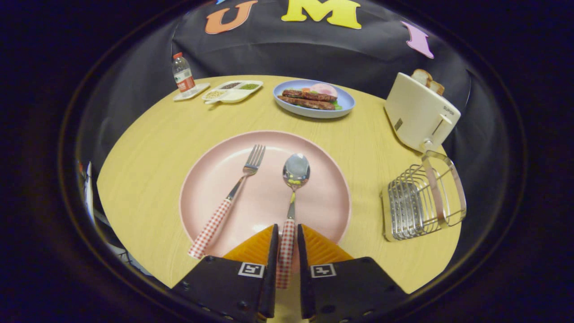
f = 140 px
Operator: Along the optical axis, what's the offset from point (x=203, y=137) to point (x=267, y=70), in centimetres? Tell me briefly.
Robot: That's about 28.7 centimeters.
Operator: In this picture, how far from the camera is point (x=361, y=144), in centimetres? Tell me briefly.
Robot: I'd say 24.7 centimeters.
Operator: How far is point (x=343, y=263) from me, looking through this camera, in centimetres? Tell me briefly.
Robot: Approximately 6.1 centimeters.
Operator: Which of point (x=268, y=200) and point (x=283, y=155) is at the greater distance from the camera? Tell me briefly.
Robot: Point (x=283, y=155) is the farther one.
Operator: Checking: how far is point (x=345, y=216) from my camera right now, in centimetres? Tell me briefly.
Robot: I'd estimate 13.7 centimeters.
